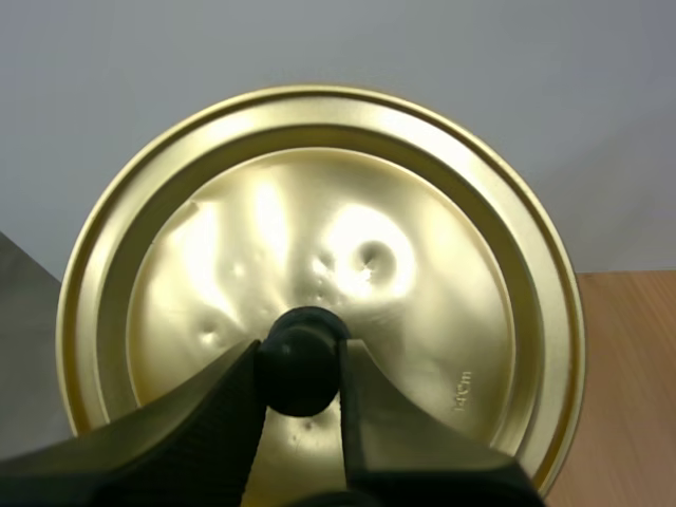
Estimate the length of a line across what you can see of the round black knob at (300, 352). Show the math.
Actual span: about 3.4 cm
Endpoints: (290, 416), (308, 307)
Span in pixels = sqrt((308 - 290)^2 + (416 - 307)^2) = 110 px
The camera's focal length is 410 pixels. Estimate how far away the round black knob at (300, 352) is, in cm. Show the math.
Distance from the camera = focal length * actual span / span in pixels = 410 * 3.4 / 110 = 12.7 cm
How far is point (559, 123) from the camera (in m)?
0.339
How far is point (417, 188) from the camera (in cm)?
15.1
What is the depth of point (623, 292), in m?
0.482
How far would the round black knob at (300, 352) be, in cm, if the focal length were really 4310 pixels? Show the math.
Distance from the camera = focal length * actual span / span in pixels = 4310 * 3.4 / 110 = 133.2 cm
